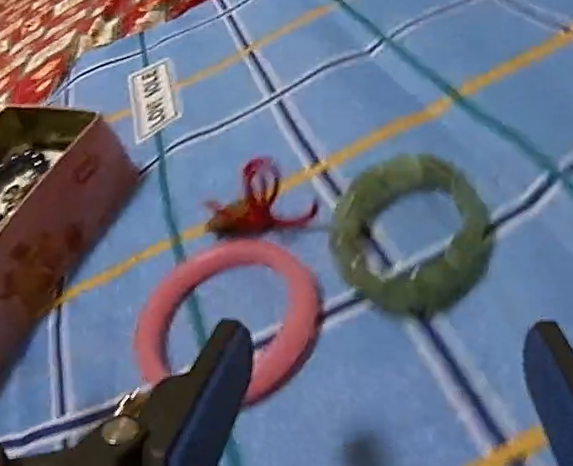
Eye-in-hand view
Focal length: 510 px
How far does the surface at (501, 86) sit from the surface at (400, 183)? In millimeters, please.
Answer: Roughly 76 mm
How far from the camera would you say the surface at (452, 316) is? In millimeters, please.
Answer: Roughly 164 mm
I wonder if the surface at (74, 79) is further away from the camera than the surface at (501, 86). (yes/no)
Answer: Yes
